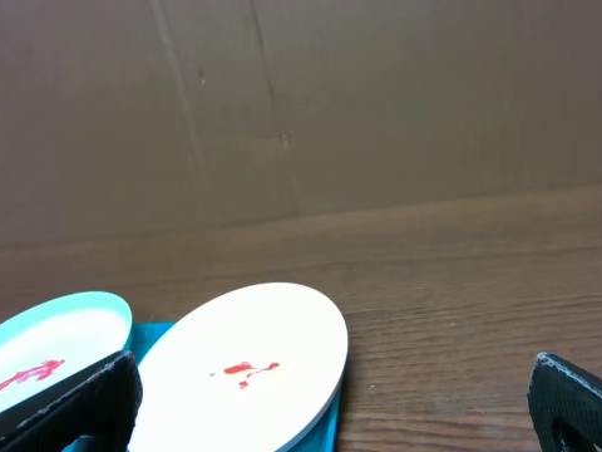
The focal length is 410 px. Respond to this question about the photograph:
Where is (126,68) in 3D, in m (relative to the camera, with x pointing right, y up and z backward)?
(-0.254, 0.230, -0.612)

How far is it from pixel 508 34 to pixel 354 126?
225mm

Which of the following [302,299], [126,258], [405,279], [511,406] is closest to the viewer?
[511,406]

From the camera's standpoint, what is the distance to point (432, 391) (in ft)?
0.969

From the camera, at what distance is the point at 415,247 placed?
0.481m

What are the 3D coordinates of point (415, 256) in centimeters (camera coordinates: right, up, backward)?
(13.4, -3.6, -46.4)

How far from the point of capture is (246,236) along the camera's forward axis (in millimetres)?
623

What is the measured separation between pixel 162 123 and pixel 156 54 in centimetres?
9.8

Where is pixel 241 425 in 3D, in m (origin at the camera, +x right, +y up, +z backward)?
(-0.042, -0.143, -0.296)

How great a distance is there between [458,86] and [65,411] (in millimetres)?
557

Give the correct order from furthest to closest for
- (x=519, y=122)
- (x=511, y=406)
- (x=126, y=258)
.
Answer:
(x=126, y=258) → (x=519, y=122) → (x=511, y=406)

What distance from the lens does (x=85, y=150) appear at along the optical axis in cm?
68.3

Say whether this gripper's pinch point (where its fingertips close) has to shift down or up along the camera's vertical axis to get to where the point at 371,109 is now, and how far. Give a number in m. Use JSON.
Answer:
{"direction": "up", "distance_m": 0.196}

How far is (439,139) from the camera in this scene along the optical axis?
1.824 feet

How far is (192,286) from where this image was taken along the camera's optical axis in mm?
523

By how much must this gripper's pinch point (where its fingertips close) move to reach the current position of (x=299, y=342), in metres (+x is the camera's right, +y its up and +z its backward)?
(-0.008, -0.064, -0.253)

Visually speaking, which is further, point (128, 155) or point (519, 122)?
point (128, 155)

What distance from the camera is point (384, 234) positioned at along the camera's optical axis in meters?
0.532

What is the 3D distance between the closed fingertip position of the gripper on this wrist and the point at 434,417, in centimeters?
22.2

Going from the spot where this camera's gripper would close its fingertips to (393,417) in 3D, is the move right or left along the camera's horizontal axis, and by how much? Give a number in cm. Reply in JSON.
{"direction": "right", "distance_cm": 5.8}

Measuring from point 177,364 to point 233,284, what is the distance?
147 mm

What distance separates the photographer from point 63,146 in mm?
688

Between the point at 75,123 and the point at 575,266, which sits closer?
the point at 575,266

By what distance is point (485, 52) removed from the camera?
0.499 m

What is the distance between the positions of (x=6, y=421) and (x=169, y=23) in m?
0.607

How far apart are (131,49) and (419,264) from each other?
0.501 meters

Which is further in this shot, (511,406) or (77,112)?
(77,112)
